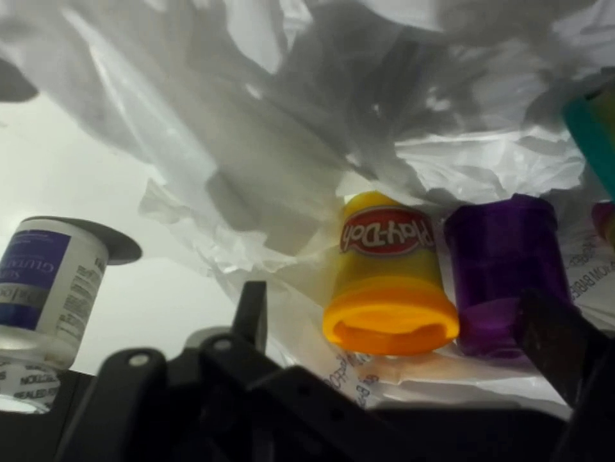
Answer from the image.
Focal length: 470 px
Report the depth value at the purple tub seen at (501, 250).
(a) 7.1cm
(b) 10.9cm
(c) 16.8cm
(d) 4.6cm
c
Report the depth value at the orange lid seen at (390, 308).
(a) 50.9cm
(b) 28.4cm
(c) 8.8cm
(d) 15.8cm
d
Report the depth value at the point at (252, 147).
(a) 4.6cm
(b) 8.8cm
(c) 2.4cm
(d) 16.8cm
d
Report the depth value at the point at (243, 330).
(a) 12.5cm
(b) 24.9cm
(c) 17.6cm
a
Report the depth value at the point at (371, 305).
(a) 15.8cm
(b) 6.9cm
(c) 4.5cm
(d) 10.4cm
a
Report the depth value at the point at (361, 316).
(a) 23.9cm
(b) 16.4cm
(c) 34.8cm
b
